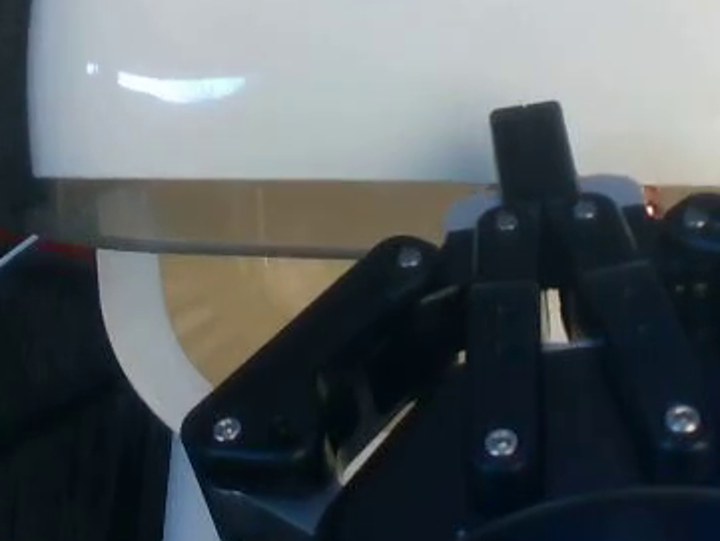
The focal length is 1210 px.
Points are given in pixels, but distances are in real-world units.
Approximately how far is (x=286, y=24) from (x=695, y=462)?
18.6 centimetres

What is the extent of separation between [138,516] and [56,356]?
0.215m

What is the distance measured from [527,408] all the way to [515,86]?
152mm

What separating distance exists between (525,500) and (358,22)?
0.177m

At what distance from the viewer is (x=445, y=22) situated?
0.289m

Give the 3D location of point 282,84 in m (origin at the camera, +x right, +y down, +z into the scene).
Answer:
(-0.019, -0.045, 0.298)

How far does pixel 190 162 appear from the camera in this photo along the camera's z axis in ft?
1.004

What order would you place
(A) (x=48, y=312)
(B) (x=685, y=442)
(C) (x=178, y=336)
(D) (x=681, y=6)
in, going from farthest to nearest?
(A) (x=48, y=312), (C) (x=178, y=336), (D) (x=681, y=6), (B) (x=685, y=442)

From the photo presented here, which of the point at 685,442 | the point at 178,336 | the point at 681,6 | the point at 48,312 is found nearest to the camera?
the point at 685,442

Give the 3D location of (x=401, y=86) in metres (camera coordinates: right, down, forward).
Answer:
(0.010, -0.044, 0.293)

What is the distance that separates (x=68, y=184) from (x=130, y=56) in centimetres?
3.9

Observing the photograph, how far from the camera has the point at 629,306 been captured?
0.160 m

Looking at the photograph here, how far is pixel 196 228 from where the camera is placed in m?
0.311

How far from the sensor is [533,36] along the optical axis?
285 mm

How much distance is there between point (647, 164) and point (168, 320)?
0.724 feet

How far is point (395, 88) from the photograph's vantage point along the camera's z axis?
0.293 m

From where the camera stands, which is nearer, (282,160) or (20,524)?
(282,160)

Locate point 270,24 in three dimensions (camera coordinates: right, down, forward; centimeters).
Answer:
(-2.2, -5.9, 29.6)

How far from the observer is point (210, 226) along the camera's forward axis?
310 mm

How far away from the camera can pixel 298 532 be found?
0.166 m

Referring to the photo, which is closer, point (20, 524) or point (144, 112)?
point (144, 112)

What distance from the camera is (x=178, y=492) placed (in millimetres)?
615

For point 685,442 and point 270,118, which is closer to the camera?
point 685,442
